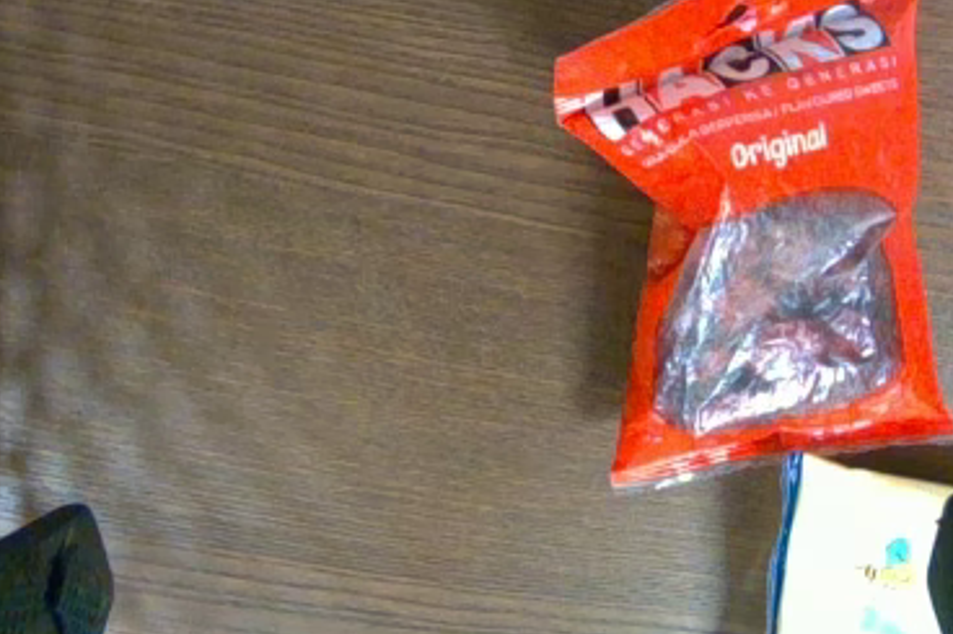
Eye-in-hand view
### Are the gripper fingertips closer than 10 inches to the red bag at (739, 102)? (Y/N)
Y

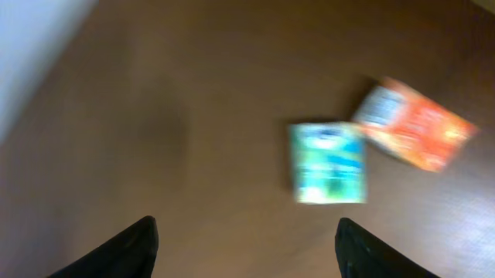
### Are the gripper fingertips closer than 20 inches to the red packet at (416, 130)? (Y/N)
Y

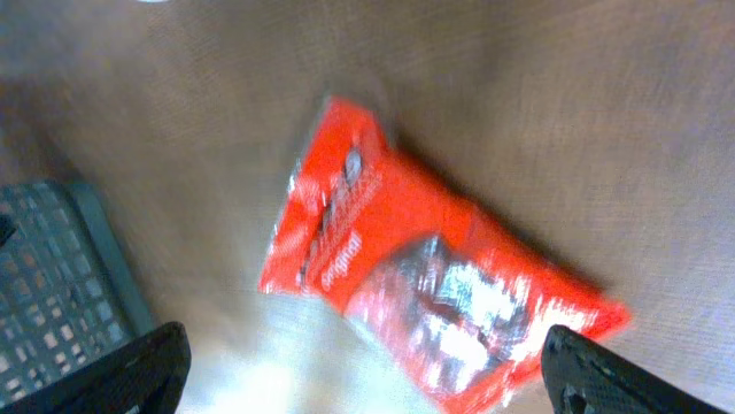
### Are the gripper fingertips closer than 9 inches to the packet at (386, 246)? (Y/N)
Y

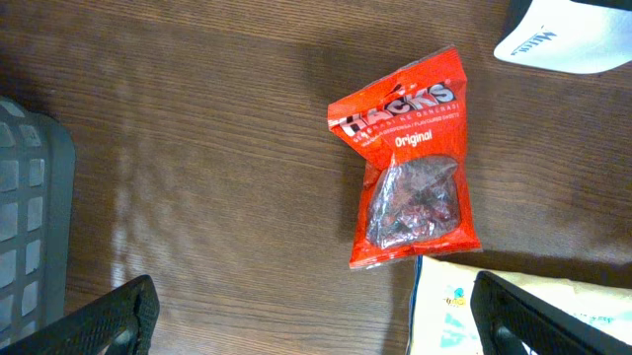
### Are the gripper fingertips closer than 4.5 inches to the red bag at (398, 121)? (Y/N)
N

